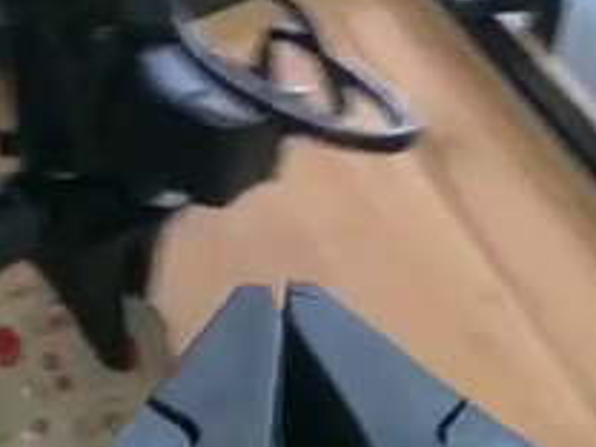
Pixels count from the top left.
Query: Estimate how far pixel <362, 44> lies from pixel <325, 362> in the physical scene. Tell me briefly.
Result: Between pixel <325, 362> and pixel <362, 44>, the distance is 62.3 cm.
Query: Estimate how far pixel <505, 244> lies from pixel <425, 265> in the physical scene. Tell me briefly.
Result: Between pixel <425, 265> and pixel <505, 244>, the distance is 5.3 cm.
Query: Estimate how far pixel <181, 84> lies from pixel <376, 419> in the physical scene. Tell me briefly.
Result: Between pixel <376, 419> and pixel <181, 84>, the distance is 25.3 cm.
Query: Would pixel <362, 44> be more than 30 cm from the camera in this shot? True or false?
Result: true
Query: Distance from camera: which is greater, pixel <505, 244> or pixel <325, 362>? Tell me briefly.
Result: Between pixel <505, 244> and pixel <325, 362>, the greater distance from the camera belongs to pixel <505, 244>.
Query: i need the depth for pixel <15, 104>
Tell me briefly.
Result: From the viewpoint of this photo, pixel <15, 104> is 32.9 cm away.
